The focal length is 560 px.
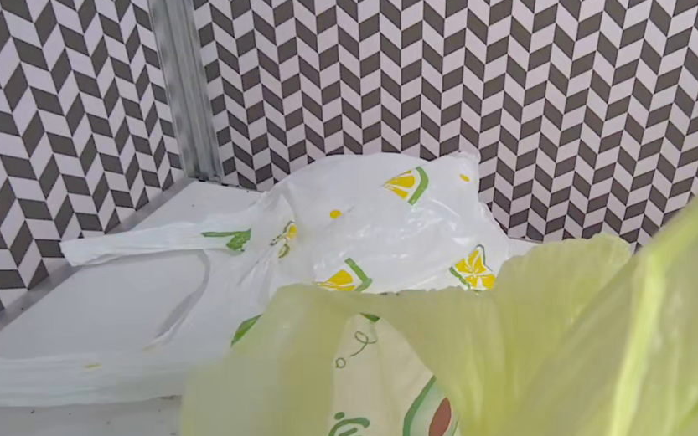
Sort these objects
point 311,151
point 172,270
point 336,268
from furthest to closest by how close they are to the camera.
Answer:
point 311,151 → point 172,270 → point 336,268

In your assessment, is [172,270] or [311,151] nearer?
[172,270]

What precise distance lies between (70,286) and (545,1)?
1.759 feet

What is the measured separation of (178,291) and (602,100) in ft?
1.583

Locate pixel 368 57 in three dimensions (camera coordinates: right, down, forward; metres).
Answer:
(0.030, -0.172, 0.677)

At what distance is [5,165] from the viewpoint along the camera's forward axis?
22.85 inches

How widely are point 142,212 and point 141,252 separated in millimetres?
91

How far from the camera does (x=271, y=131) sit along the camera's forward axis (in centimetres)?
77.2

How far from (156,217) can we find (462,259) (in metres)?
0.368

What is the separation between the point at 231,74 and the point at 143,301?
0.291 metres

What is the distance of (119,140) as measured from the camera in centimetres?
69.6

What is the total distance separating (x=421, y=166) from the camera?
59.2 cm

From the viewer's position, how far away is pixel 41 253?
62.1 cm

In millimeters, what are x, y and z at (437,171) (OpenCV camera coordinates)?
(96, -43, 582)

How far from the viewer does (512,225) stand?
70.6 cm

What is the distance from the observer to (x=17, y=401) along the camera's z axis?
483 millimetres

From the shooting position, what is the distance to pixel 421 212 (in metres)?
0.546

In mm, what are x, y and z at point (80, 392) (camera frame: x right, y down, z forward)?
(-192, 126, 489)

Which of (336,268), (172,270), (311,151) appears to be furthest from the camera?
(311,151)

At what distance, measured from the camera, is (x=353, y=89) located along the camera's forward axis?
0.702 meters

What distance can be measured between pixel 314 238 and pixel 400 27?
0.814 ft

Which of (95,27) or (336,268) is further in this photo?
(95,27)
